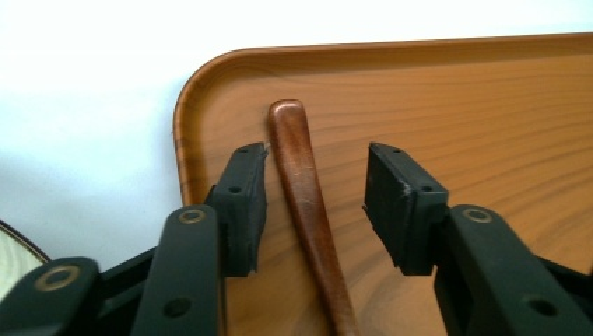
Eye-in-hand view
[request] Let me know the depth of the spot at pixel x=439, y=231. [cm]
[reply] 7.5 cm.
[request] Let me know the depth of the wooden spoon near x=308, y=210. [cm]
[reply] 11.4 cm.
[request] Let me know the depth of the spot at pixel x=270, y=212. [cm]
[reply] 11.5 cm.
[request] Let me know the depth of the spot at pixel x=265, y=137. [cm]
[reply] 12.3 cm.
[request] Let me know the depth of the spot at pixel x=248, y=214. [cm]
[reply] 7.6 cm.
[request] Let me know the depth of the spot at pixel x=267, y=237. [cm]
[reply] 11.3 cm.
